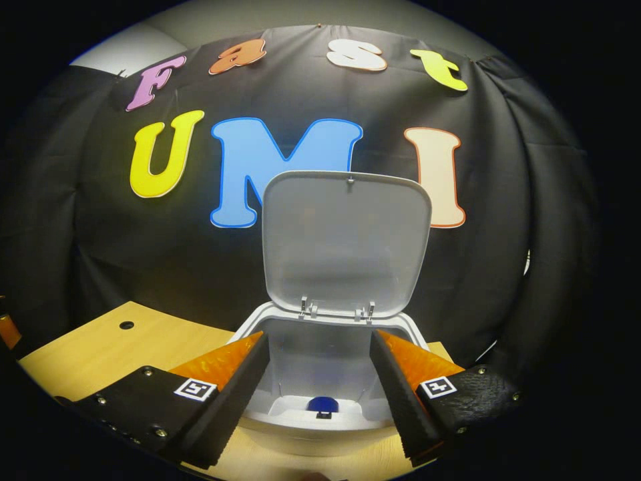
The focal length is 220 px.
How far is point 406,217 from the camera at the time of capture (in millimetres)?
229

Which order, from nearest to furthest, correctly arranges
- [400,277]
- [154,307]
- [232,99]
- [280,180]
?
[280,180] < [400,277] < [232,99] < [154,307]

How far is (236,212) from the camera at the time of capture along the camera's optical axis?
46.5 cm

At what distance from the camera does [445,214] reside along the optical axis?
460mm

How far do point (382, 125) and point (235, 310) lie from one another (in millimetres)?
662

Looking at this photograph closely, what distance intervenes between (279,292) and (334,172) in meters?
0.184

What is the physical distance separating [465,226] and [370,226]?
0.394 meters

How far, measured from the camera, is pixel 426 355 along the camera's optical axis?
0.098 meters

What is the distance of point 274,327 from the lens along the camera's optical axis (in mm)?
266

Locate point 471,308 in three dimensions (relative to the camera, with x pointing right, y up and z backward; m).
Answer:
(0.456, -0.231, -0.492)

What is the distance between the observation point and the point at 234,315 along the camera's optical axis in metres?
0.519

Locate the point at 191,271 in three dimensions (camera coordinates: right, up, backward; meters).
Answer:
(-0.348, -0.093, -0.494)

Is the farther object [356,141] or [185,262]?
[185,262]

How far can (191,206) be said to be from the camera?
462mm

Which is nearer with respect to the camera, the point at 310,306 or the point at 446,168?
the point at 310,306

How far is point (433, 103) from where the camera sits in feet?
1.349

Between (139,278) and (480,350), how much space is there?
1218mm

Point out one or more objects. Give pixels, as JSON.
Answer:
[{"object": "open garbage bin", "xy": [326, 427]}]
